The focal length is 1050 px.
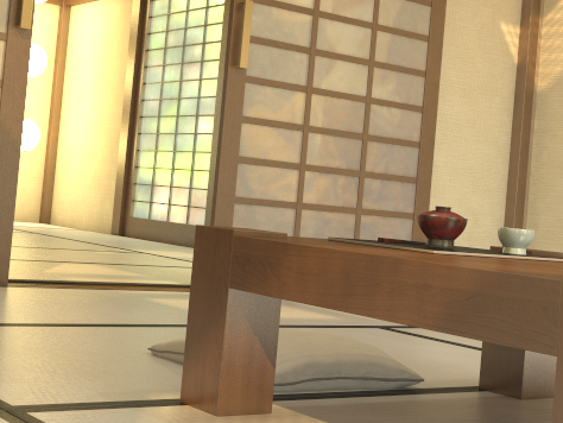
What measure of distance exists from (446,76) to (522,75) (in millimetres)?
563

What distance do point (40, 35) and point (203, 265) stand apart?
8912 mm

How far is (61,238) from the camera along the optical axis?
26.0 ft

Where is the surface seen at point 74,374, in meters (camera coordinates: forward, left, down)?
(2.27, 0.45, 0.35)

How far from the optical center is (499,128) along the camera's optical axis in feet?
19.3

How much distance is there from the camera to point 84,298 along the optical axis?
12.5ft

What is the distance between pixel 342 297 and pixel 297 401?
1.83 ft

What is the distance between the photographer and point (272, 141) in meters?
4.78

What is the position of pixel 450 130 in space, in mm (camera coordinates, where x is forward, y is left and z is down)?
(5639, -898, -435)

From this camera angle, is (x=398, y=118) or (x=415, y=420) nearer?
(x=415, y=420)

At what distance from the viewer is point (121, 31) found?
9682mm

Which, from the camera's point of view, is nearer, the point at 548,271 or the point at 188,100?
the point at 548,271

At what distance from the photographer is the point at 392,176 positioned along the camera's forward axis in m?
5.25

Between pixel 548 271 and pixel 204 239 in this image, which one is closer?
pixel 548 271

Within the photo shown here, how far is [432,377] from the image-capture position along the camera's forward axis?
108 inches

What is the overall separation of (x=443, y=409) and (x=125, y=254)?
4528 millimetres

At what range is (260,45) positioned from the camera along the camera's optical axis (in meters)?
4.71

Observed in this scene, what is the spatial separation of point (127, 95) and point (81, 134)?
992mm

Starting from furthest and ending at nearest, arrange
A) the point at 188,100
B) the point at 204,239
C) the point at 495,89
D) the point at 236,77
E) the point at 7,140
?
the point at 188,100 → the point at 495,89 → the point at 236,77 → the point at 7,140 → the point at 204,239

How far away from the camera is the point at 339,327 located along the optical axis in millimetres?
3680

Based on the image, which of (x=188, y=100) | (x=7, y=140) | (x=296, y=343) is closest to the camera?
(x=296, y=343)

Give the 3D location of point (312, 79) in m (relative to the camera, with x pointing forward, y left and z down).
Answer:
(4.90, -0.15, -0.62)

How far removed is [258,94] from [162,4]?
4.76 metres
